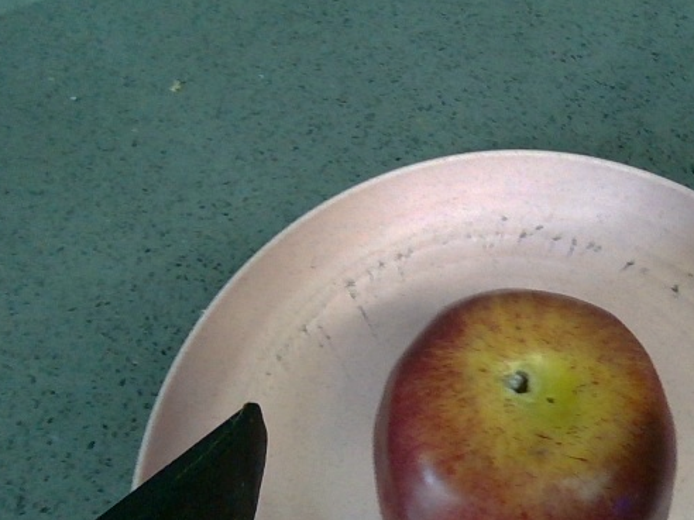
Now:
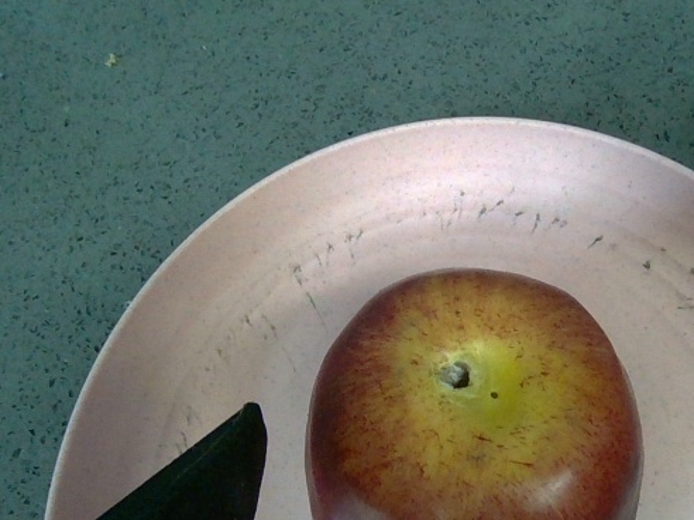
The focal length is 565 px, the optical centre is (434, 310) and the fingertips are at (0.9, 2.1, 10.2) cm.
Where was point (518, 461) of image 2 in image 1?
[574, 456]
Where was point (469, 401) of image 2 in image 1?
[529, 405]
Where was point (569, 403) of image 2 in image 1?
[617, 409]
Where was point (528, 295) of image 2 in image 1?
[578, 314]
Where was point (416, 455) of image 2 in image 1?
[486, 449]
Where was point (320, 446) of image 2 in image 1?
[398, 440]
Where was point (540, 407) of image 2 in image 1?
[592, 411]
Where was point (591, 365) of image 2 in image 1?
[635, 377]
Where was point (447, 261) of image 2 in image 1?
[490, 280]
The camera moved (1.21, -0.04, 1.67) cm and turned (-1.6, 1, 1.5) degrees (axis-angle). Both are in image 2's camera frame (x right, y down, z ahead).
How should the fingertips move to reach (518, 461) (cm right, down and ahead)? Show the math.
In image 1: (574, 456)
Lens distortion: small
With the camera's turn undone = (574, 456) rotated by (1.6, -1, -1.5) degrees = (566, 435)
Disparity in x = 566 - 518 = 48 px
Pixels from centre = 566 - 434 = 132 px
Depth = (focal length * move right - pixels from centre * move ahead) / disparity = (565 * 1.21 - 132 * 1.67) / 48 = (683.65 - 220.44) / 48 = 463.21 / 48 = 9.7 cm
Right of the camera = (x - centre x) * depth / focal length = (518 - 434) * 9.7 / 565 = 1.4 cm
Down from the camera = (y - centre y) * depth / focal length = (461 - 310) * 9.7 / 565 = 2.6 cm
From the fingertips = (right, down, depth) - fingertips = (1.4, 2.6, 9.7) - (0.9, 2.1, 10.2) = (0.5, 0.5, -0.5) cm
Would closing now pinch that exact spot? yes
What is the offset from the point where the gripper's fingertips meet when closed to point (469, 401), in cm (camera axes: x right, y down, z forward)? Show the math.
In image 1: (529, 405)
Lens distortion: small
With the camera's turn undone = (529, 405) rotated by (1.6, -1, -1.5) degrees = (521, 386)
Disparity in x = 521 - 469 = 52 px
Pixels from centre = 521 - 434 = 87 px
Depth = (focal length * move right - pixels from centre * move ahead) / disparity = (565 * 1.21 - 87 * 1.67) / 52 = (683.65 - 145.29) / 52 = 538.36 / 52 = 10.4 cm
Right of the camera = (x - centre x) * depth / focal length = (469 - 434) * 10.4 / 565 = 0.6 cm
Down from the camera = (y - centre y) * depth / focal length = (401 - 310) * 10.4 / 565 = 1.7 cm
From the fingertips = (right, down, depth) - fingertips = (0.6, 1.7, 10.4) - (0.9, 2.1, 10.2) = (-0.3, -0.4, 0.2) cm
Would closing now pinch that exact spot? yes
